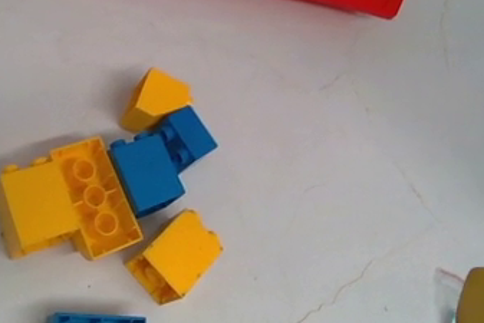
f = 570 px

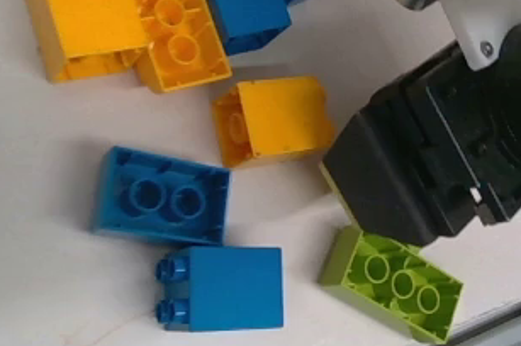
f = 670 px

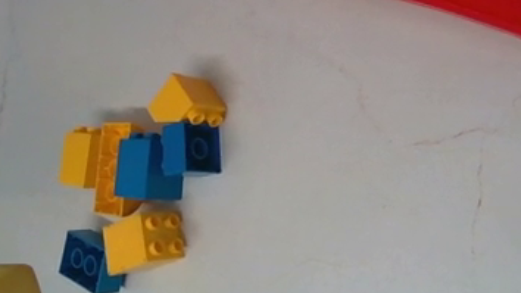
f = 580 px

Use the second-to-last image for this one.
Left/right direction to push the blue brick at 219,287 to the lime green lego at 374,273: right.
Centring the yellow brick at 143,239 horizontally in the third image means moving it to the right.
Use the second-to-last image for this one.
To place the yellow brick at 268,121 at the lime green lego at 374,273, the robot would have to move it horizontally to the right in the image.
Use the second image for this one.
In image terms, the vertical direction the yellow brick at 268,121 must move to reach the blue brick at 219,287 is down.
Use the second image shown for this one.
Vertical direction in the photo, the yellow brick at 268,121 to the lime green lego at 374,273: down.
